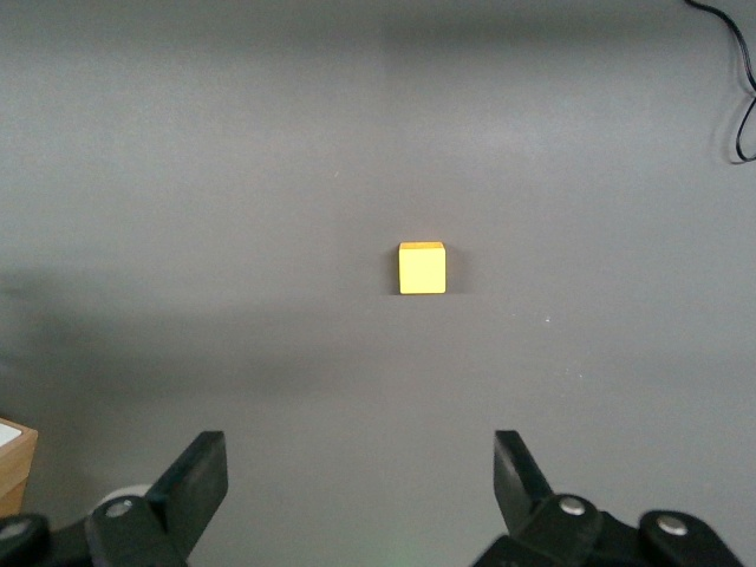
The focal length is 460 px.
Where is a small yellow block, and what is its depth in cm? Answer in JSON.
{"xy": [421, 259], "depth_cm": 49.8}
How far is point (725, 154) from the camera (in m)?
0.51
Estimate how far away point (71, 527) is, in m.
0.11
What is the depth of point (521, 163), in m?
0.52
